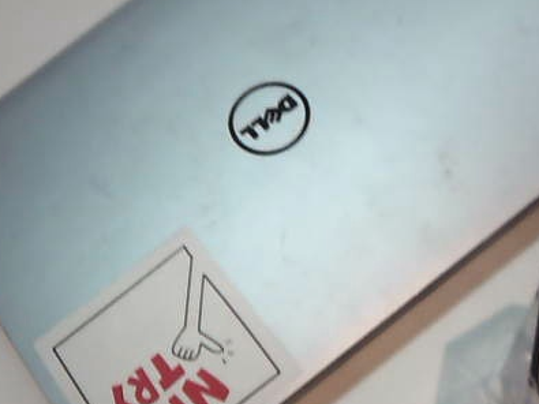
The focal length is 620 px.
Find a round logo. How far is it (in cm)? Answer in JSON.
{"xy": [270, 115], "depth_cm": 29.9}
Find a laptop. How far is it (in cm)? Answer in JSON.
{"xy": [261, 157], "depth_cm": 29.3}
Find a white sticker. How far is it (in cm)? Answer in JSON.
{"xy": [171, 354], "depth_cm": 27.3}
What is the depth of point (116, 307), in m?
0.285
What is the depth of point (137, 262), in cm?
28.9
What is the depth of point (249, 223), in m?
0.285
